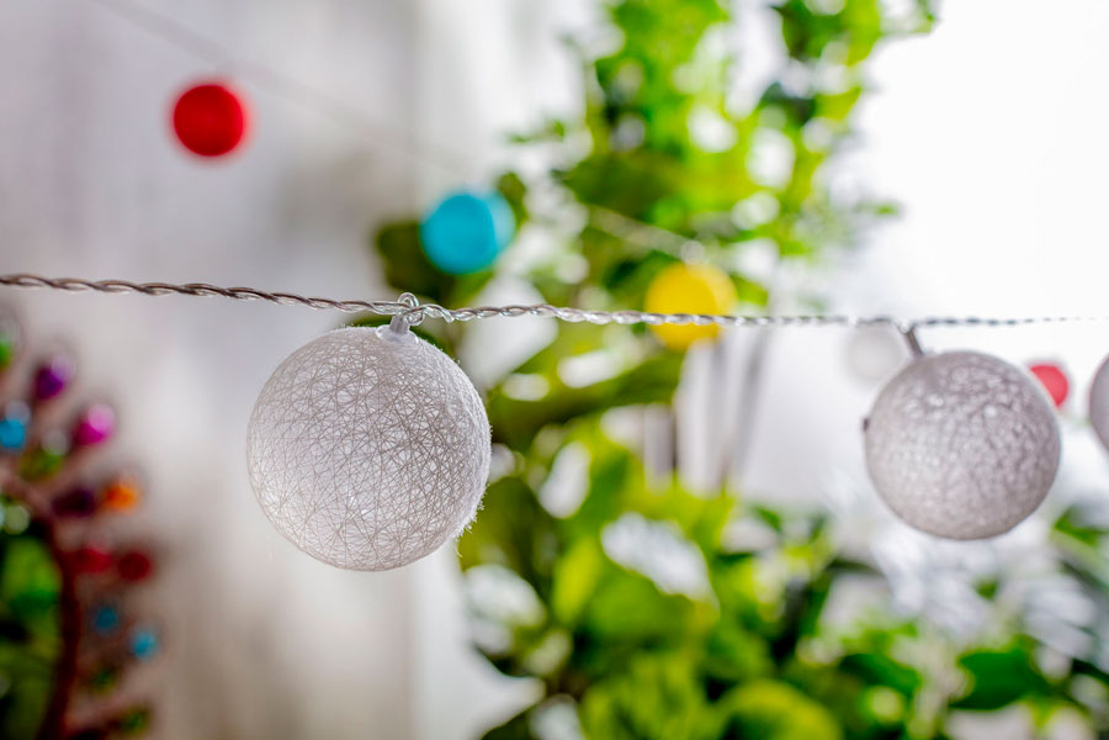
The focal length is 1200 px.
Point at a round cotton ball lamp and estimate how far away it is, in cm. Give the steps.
Location: (369, 447)
Edge pixels: (356, 567), (381, 328)
Size in the image = √((381 − 356)² + (567 − 328)²) = 240 px
True size ≈ 6.0 cm
Distance = focal length × true size / size in the image = 1200 × 6.0 / 240 = 30.0 cm
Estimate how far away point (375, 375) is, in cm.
29.9
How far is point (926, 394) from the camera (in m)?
0.346
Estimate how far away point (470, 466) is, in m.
0.306
